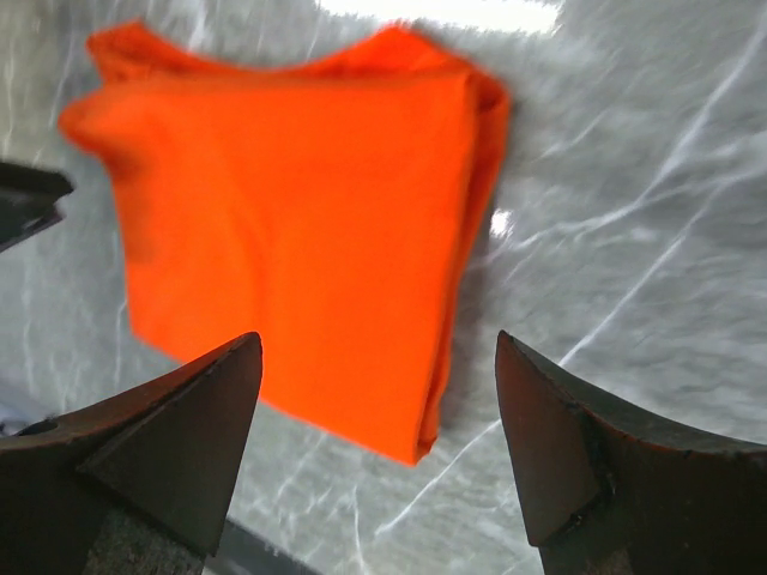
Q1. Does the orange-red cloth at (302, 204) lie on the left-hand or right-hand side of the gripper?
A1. left

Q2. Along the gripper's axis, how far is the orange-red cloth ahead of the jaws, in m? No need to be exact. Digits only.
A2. 0.09

